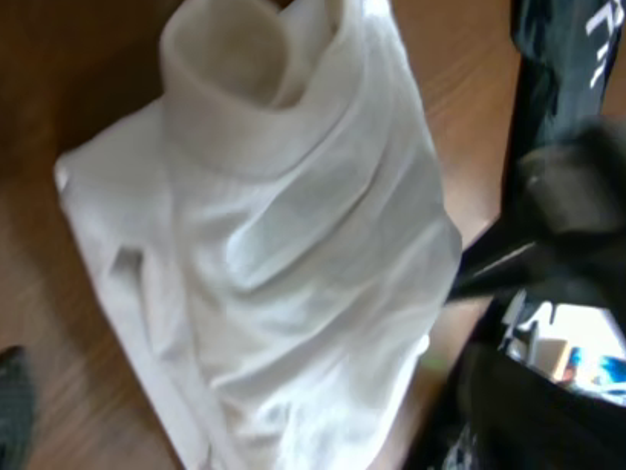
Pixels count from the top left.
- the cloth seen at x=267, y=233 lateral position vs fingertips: right by 0.005 metres
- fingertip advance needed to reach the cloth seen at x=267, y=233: 0.057 metres
